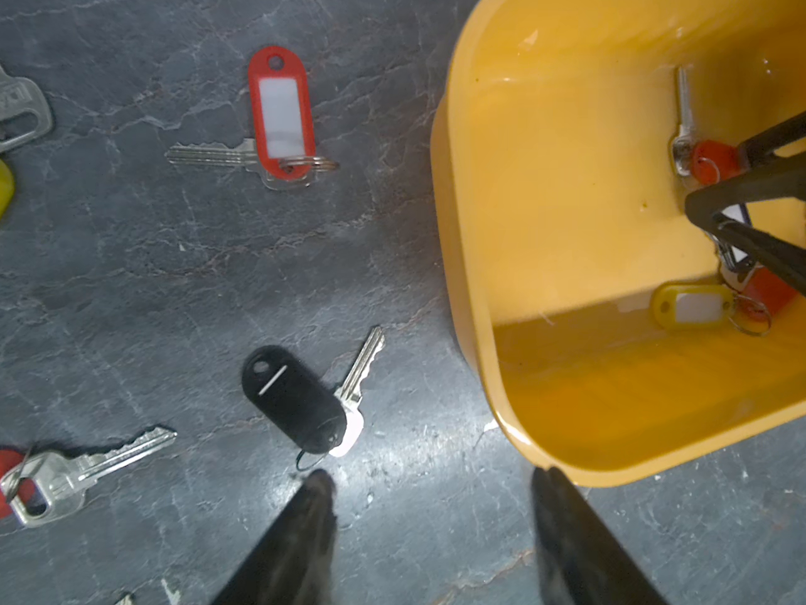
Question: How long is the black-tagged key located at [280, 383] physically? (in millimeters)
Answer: ~50mm.

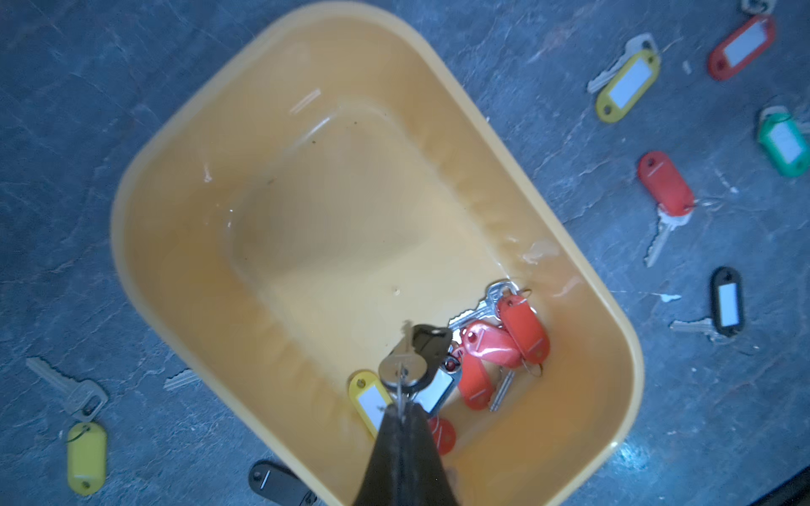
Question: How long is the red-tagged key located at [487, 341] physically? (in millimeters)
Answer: ~45mm.

